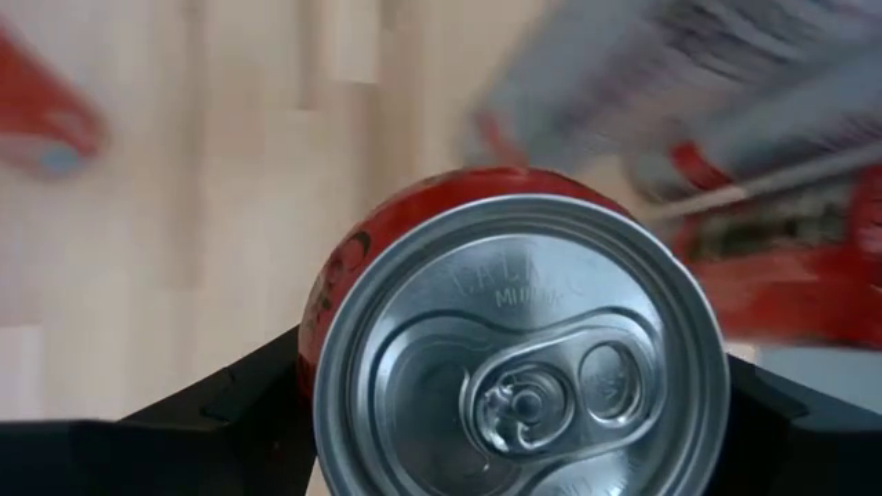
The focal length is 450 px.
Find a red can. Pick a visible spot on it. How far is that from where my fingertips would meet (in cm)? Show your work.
Where the fingertips would meet: at (482, 326), depth ≈ 10.9 cm
Red can: at (779, 250), depth ≈ 15.3 cm
Ahead = object depth - fingertip depth = 15.3 - 10.9 = 4.4 cm
Right of the fingertips ≈ 10.7 cm
Down from the fingertips ≈ -1.8 cm
Distance = √(ahead² + right² + down²) = √(4.4² + 10.7² + (-1.8)²) = 11.7 cm
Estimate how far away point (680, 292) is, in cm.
6.6
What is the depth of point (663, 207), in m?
0.237
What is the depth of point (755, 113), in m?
0.170
